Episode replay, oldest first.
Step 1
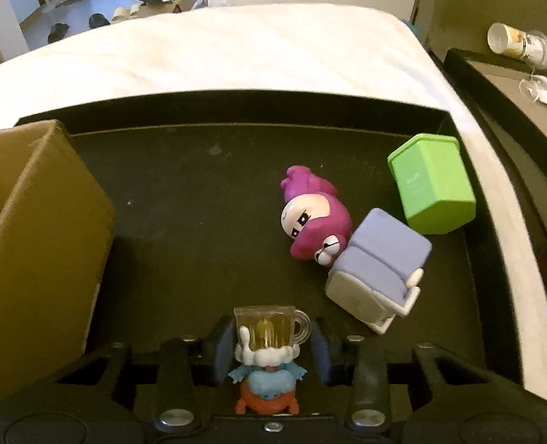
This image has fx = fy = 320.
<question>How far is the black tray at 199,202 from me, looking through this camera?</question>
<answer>The camera's distance to the black tray at 199,202 comes out to 218 millimetres.</answer>
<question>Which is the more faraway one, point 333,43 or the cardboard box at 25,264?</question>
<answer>Between the cardboard box at 25,264 and point 333,43, the one that lies farther from the camera is point 333,43.</answer>
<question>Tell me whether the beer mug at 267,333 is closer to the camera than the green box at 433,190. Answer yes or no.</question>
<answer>Yes.</answer>
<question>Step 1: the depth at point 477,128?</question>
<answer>The camera's distance to point 477,128 comes out to 251 millimetres.</answer>
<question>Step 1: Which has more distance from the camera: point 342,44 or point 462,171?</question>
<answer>Of point 462,171 and point 342,44, the camera is farther from point 342,44.</answer>
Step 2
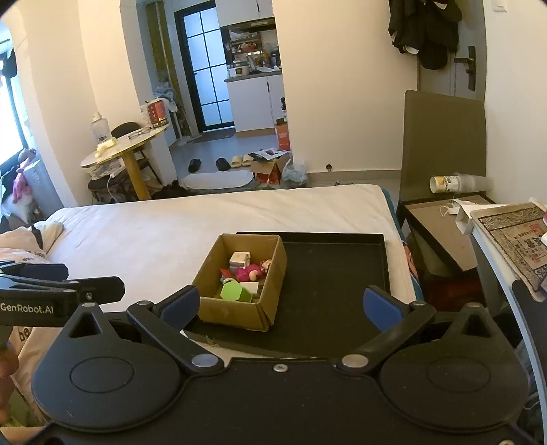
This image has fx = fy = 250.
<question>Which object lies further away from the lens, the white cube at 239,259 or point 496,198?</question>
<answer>Of the white cube at 239,259 and point 496,198, the more distant from the viewpoint is point 496,198.</answer>
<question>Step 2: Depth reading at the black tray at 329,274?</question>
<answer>The black tray at 329,274 lies at roughly 587 millimetres from the camera.</answer>
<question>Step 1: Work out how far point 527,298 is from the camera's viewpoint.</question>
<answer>The camera's distance to point 527,298 comes out to 165 millimetres.</answer>
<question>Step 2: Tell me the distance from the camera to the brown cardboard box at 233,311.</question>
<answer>Relative to the camera, the brown cardboard box at 233,311 sits at a depth of 444 millimetres.</answer>
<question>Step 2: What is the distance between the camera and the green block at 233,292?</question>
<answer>From the lens, the green block at 233,292 is about 490 millimetres away.</answer>
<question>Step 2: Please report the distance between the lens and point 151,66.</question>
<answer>Point 151,66 has a depth from the camera of 2653 millimetres.</answer>
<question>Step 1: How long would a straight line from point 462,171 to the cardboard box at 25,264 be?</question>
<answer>distance from point 462,171 to the cardboard box at 25,264 is roughly 238 millimetres</answer>
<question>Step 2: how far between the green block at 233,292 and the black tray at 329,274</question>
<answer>The distance of the green block at 233,292 from the black tray at 329,274 is about 230 millimetres.</answer>
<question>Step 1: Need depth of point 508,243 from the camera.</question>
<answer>The camera's distance to point 508,243 comes out to 188 millimetres.</answer>
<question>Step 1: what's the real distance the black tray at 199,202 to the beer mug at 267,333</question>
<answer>The Euclidean distance from the black tray at 199,202 to the beer mug at 267,333 measures 123 millimetres.</answer>
